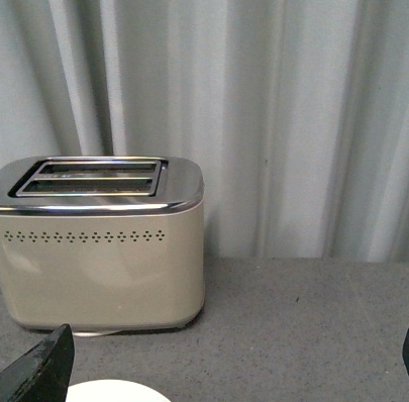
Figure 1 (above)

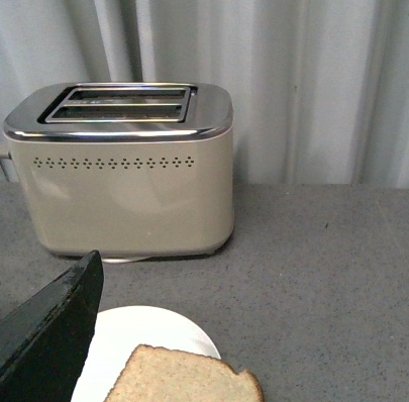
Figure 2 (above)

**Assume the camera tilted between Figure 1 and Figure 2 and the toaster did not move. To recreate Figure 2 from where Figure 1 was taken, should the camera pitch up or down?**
down

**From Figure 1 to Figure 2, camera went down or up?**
down

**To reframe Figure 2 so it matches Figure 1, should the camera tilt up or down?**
up

